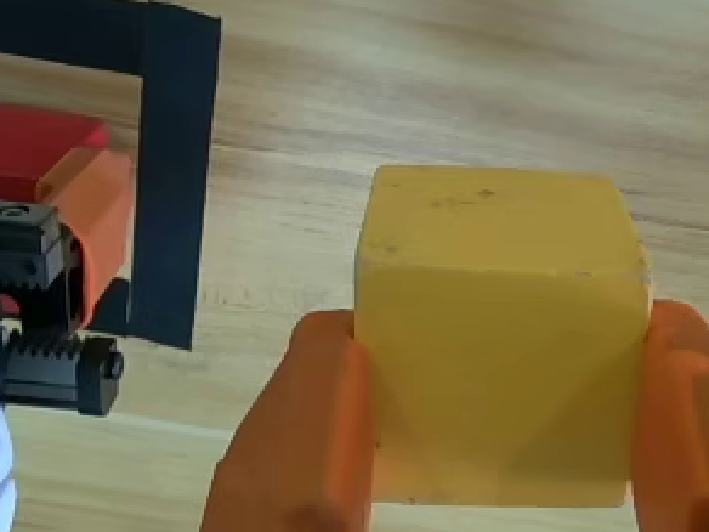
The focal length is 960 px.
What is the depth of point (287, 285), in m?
0.29
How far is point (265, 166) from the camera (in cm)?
27.1
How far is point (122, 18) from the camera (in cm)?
25.4
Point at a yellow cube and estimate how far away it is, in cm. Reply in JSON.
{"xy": [498, 278], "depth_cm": 12.9}
